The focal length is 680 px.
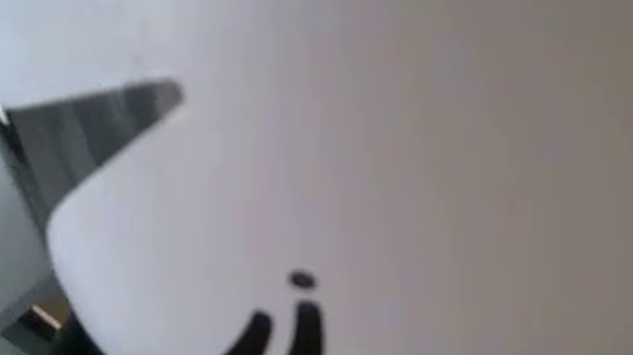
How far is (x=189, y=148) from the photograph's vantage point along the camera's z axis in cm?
5.0

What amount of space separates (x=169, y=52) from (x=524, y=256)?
30mm

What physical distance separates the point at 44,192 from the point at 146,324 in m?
0.01

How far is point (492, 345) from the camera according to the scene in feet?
0.18

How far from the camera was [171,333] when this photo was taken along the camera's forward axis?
60 mm

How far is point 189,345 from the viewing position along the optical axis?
6.0cm

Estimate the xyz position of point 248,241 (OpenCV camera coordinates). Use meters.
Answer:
(-0.005, 0.005, 0.053)

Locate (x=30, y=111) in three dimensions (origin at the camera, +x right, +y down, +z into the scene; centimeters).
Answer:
(-2.3, -0.5, 5.4)

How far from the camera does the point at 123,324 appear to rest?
2.46 inches

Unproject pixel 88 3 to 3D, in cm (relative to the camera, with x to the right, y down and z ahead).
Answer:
(-1.6, -1.2, 4.8)

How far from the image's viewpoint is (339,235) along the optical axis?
51 mm

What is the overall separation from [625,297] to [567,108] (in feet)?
0.06

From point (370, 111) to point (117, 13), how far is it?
18mm

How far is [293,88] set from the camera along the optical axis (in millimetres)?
46

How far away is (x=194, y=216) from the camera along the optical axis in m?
0.05

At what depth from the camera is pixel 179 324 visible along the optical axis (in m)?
0.06
